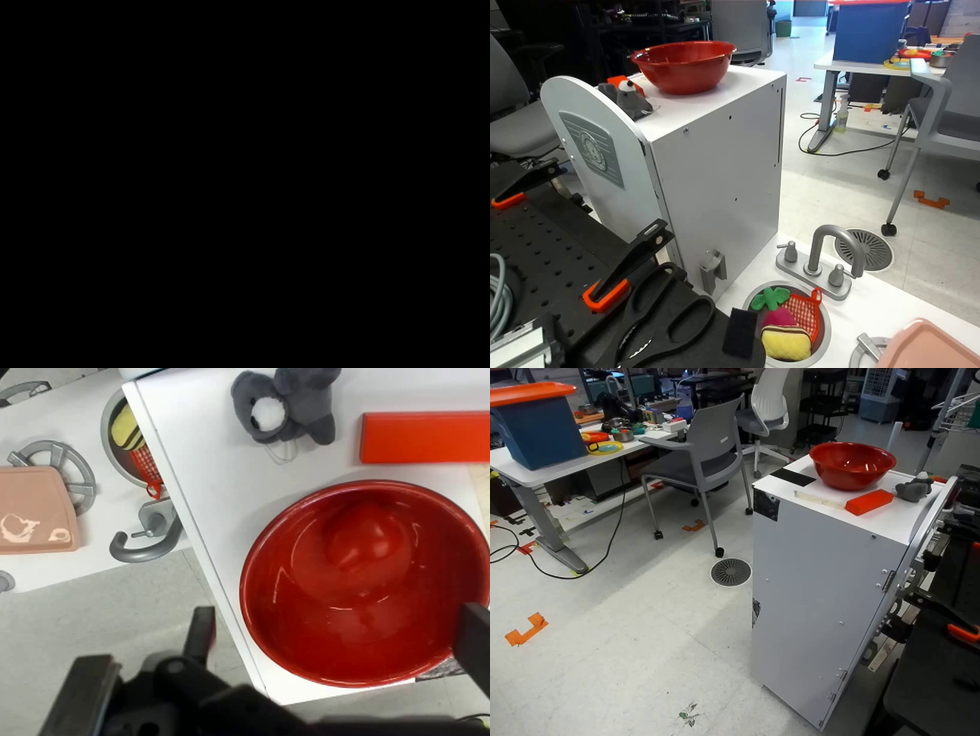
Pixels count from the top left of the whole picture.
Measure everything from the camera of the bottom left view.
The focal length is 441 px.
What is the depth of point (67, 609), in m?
1.434
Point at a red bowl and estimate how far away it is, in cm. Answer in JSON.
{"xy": [354, 653], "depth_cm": 32.6}
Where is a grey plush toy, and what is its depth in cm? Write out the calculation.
Location: (289, 400)
Endpoints: (233, 402), (330, 402)
Size in the image = 330 - 233 = 97 px
Actual size ~ 5.6 cm
Distance = focal length * actual size / size in the image = 441 * 5.6 / 97 = 25.5 cm
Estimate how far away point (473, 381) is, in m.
0.262
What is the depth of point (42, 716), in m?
1.704
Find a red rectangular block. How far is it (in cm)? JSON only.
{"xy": [441, 437], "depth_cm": 26.6}
